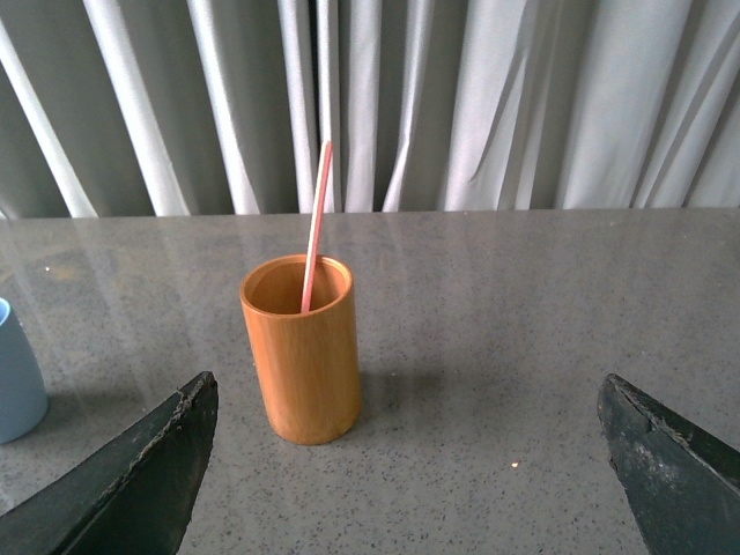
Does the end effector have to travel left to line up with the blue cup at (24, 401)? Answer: Yes.
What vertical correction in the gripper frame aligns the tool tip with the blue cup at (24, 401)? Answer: Down 7.8in.
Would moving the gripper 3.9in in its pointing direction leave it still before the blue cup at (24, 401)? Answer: Yes.
